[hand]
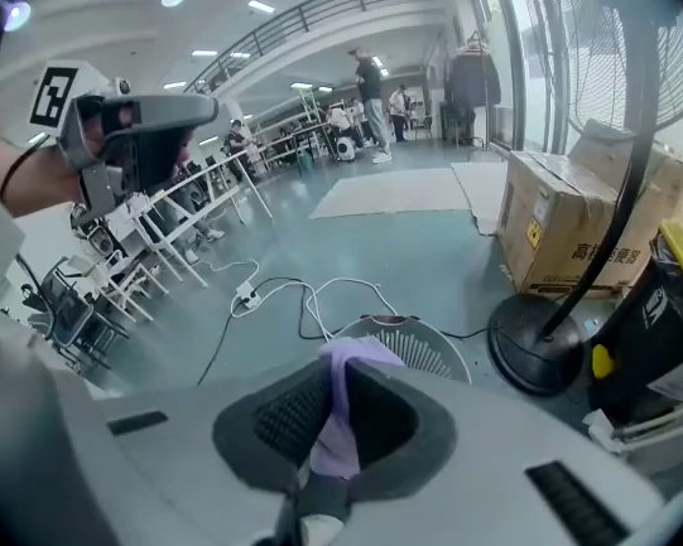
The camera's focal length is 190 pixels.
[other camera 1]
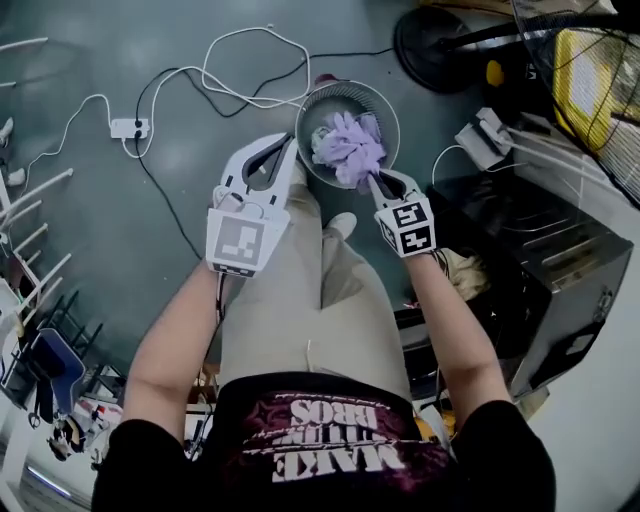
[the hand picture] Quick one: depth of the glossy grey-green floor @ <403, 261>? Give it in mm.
961 millimetres

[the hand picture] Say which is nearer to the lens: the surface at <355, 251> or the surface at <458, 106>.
the surface at <355, 251>

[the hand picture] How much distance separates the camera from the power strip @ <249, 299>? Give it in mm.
992 millimetres

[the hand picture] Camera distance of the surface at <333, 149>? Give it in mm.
3028 millimetres

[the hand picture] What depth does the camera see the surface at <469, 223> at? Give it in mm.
1036 millimetres

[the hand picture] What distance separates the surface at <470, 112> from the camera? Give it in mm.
1952 millimetres

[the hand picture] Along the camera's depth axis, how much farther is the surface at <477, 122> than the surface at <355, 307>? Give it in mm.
1148 millimetres

